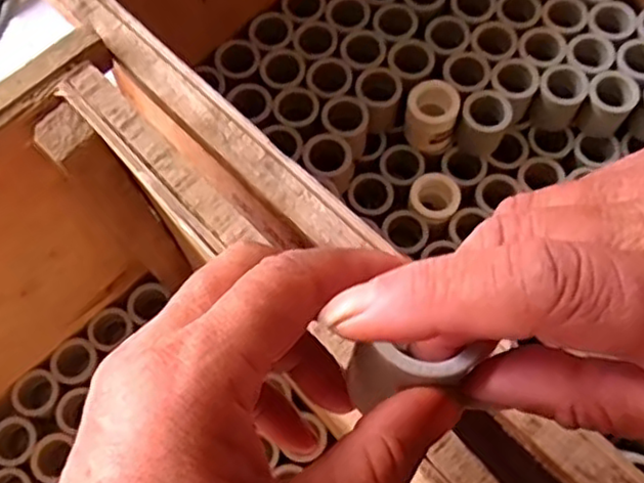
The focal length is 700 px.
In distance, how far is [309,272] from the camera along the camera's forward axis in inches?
6.89

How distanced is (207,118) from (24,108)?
8.1 centimetres

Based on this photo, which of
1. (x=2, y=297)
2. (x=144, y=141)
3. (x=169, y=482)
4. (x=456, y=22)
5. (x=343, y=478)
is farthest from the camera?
(x=456, y=22)

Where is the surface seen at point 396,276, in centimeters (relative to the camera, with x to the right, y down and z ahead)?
(1.6, 0.8, 15.4)

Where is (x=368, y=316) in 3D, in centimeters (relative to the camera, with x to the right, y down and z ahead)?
(1.0, 1.6, 15.2)

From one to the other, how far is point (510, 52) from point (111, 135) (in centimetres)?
30.5

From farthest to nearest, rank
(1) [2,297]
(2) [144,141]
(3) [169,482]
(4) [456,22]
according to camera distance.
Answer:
(4) [456,22] → (1) [2,297] → (2) [144,141] → (3) [169,482]

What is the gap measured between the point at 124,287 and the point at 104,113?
0.217m

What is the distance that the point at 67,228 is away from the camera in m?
0.405

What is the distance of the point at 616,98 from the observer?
0.492m

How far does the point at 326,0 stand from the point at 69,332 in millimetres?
299

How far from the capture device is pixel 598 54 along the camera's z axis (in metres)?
0.496

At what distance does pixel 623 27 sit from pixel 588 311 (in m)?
0.443

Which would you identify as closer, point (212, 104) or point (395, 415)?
point (395, 415)

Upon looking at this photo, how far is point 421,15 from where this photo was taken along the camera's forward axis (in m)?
0.510

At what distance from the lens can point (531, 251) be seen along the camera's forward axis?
0.143m

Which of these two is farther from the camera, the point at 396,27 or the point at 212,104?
the point at 396,27

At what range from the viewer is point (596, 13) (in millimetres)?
507

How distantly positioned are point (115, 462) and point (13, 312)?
31.1 centimetres

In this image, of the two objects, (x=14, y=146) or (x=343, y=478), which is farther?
(x=14, y=146)

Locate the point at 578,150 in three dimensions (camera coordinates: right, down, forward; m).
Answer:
(0.181, -0.064, 0.500)

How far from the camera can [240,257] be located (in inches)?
7.51

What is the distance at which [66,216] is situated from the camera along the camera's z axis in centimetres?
39.6
